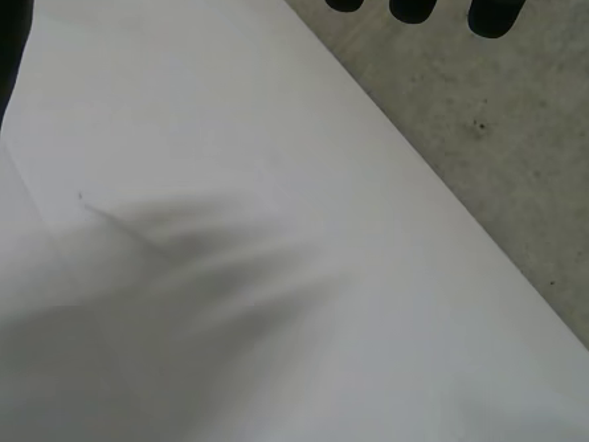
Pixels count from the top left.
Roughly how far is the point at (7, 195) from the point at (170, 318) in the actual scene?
Looks like 83mm.
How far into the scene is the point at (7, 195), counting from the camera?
I'd say 200mm.
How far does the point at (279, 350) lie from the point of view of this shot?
About 251mm.
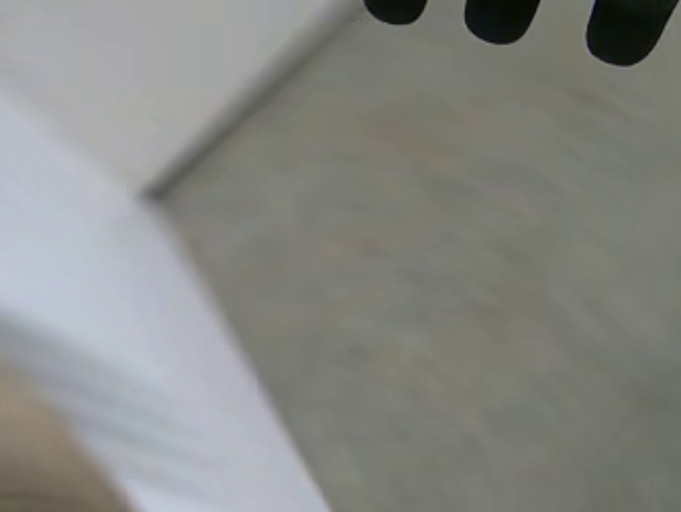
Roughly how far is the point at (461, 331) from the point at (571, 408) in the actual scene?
Looks like 115mm.
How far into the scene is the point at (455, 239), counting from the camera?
I'd say 748mm.
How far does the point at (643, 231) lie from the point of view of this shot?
About 670mm.
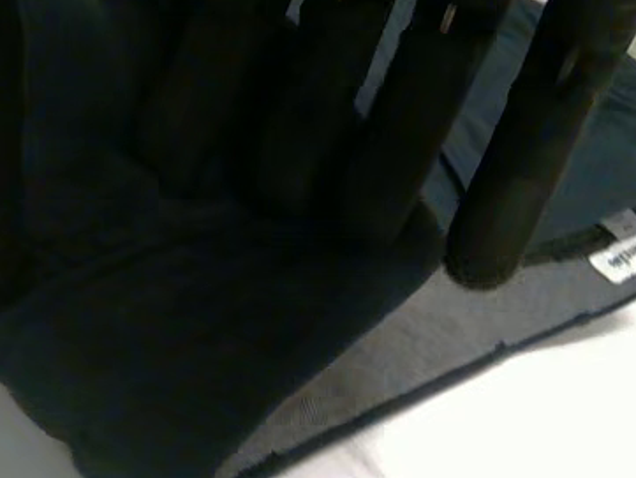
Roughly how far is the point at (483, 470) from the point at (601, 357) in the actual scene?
Looks like 158mm.
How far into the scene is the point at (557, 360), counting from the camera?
I'd say 281mm.
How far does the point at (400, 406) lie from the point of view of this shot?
About 181mm.
